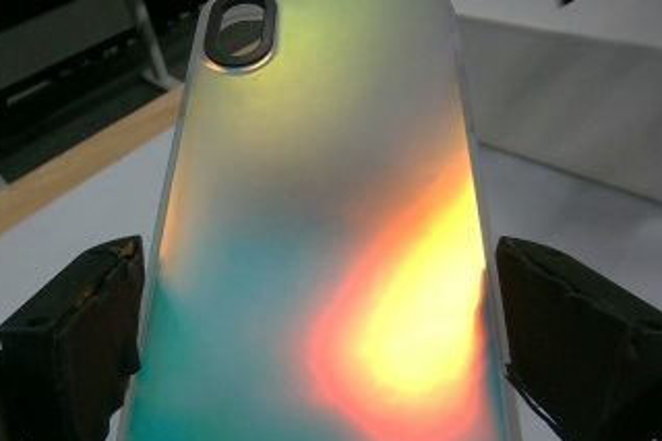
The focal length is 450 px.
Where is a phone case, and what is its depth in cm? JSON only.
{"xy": [319, 386], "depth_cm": 8.8}
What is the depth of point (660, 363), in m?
0.062
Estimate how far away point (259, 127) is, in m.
0.121
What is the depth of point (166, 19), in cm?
218.0
